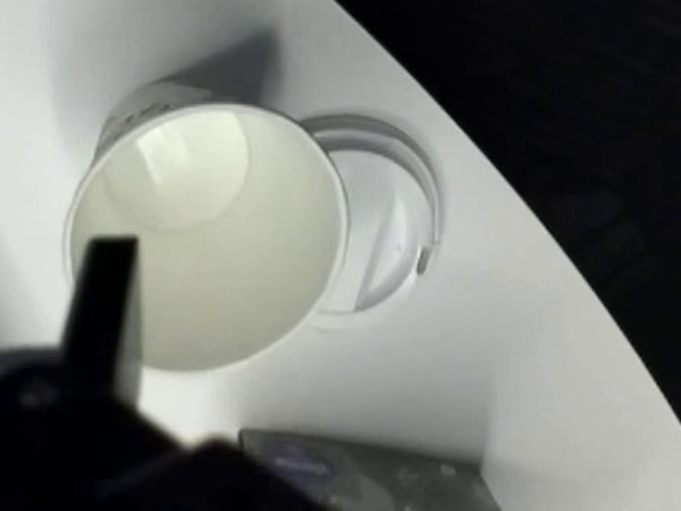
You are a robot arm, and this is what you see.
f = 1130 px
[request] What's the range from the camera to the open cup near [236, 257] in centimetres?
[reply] 39.5 centimeters
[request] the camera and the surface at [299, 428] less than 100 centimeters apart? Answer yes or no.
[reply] Yes
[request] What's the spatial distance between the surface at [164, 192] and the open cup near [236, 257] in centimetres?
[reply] 5.0 centimeters
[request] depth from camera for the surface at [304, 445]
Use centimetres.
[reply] 48.0 centimeters
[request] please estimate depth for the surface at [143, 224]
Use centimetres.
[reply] 42.8 centimeters
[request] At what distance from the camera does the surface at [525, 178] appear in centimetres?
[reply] 133.5 centimeters
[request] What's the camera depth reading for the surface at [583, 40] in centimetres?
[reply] 128.8 centimeters
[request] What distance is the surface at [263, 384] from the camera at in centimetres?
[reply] 47.6 centimeters
